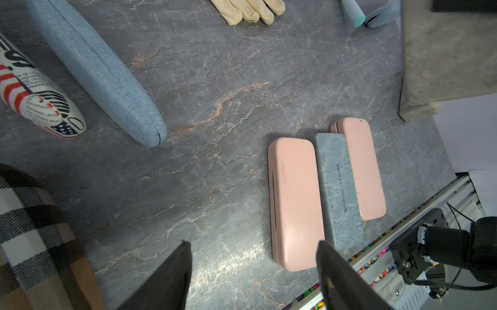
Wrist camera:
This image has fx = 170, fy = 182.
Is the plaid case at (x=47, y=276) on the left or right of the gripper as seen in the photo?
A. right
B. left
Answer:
B
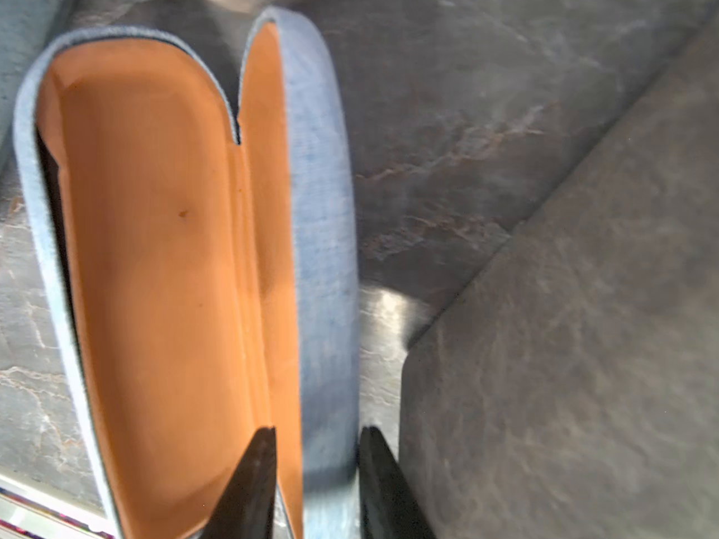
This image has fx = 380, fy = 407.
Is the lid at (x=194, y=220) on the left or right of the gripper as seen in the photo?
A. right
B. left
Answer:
B
